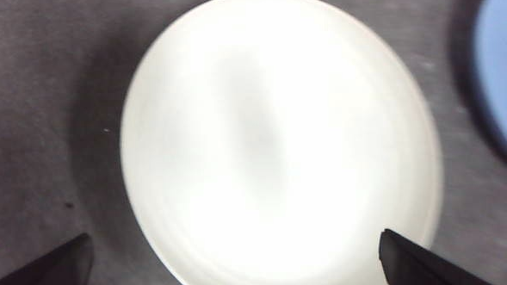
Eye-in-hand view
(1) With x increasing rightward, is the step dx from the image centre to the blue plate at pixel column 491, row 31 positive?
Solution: yes
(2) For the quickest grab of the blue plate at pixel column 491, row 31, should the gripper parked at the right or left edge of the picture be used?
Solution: right
